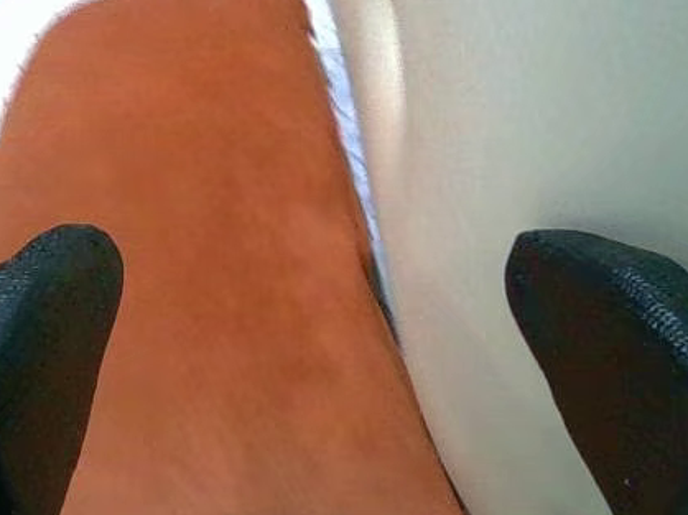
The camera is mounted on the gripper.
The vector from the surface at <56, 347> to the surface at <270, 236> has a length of 0.20 m.
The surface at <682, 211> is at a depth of 0.09 m.
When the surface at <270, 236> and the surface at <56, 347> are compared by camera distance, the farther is the surface at <270, 236>.
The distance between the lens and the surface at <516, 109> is 0.11 m.
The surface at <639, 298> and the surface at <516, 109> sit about 0.04 m from each other.
